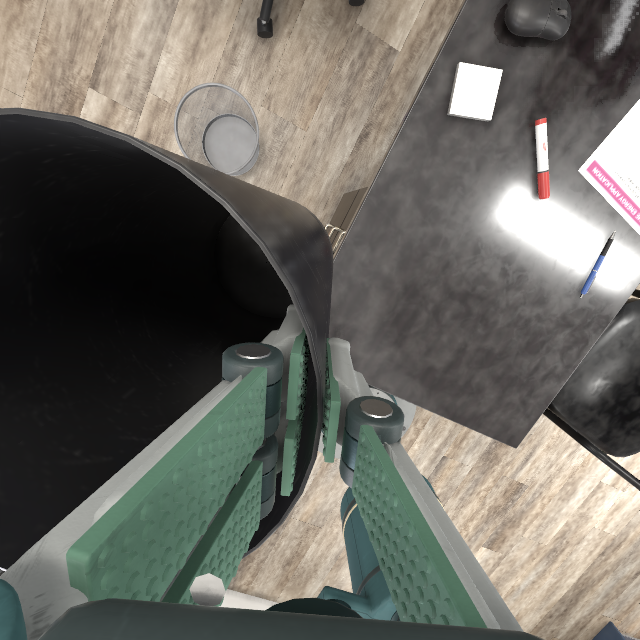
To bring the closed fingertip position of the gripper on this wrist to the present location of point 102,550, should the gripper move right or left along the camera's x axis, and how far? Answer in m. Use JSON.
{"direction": "left", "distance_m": 0.028}

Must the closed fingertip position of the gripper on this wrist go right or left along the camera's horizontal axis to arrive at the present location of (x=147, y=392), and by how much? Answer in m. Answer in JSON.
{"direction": "left", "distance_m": 0.147}

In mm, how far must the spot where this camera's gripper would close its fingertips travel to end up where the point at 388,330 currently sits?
571

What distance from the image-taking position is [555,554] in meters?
2.04

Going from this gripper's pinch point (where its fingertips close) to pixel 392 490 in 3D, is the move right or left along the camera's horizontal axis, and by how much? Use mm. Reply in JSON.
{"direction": "right", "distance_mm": 21}

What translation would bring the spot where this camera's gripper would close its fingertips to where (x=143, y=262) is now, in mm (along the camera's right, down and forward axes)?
(-180, -87, 194)

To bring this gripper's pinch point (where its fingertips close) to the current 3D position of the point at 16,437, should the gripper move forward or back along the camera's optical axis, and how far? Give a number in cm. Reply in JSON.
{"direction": "forward", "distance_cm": 3.3}

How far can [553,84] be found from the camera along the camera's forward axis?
614 mm

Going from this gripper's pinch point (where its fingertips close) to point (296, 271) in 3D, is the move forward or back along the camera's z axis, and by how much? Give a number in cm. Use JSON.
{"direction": "back", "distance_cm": 3.2}

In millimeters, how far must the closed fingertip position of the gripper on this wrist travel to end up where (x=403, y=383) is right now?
629

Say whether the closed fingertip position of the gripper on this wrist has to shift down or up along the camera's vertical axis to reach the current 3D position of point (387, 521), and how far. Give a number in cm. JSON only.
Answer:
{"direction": "down", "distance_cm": 2.3}

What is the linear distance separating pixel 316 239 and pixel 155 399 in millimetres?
197

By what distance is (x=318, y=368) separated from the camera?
0.419 feet

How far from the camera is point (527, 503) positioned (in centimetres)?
190.5

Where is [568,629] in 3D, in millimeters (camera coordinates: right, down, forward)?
(1575, 1961, 2247)

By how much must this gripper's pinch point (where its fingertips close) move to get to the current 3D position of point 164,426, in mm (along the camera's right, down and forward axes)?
(-122, 57, 109)

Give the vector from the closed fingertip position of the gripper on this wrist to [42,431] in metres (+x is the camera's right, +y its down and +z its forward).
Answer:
(-0.170, 0.042, 0.047)

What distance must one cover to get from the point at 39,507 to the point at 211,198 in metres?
0.33

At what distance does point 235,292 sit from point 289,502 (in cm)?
49.0

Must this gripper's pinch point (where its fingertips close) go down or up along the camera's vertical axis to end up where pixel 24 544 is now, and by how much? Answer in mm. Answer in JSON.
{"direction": "down", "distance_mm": 82}
